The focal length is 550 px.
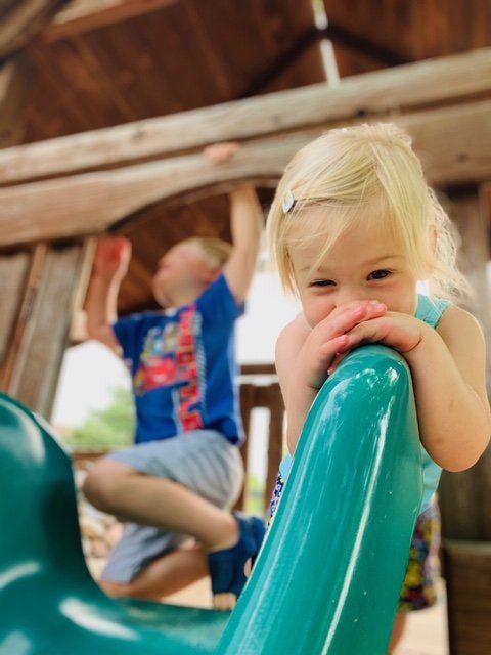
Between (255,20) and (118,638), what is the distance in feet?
9.47

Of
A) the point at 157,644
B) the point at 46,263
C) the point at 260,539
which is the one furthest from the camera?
the point at 46,263

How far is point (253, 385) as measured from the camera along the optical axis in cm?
188

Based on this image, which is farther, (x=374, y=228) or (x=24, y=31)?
(x=24, y=31)

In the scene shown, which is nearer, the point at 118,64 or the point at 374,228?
the point at 374,228

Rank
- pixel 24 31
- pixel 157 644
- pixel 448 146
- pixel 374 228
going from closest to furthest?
pixel 374 228, pixel 157 644, pixel 448 146, pixel 24 31

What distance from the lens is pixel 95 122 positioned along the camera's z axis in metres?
2.96

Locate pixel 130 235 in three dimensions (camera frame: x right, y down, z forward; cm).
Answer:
(-70, -56, 333)

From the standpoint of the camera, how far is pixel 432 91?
4.53ft

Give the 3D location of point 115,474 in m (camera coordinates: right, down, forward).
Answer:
(-0.26, 0.29, 1.08)

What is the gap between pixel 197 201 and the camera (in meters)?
3.34

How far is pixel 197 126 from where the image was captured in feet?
5.22

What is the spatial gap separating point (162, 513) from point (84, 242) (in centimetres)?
84

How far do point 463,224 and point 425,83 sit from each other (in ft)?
1.55

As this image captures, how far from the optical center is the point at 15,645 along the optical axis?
0.60 meters

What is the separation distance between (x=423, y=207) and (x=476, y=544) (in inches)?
26.8

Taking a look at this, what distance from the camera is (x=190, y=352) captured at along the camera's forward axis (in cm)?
136

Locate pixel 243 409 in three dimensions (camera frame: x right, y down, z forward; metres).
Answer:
(-0.01, 0.28, 1.85)

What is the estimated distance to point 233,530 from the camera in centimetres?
104

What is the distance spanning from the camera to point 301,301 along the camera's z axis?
0.53 meters

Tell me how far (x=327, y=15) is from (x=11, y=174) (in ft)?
6.77

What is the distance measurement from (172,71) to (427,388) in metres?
2.84

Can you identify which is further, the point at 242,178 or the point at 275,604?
the point at 242,178
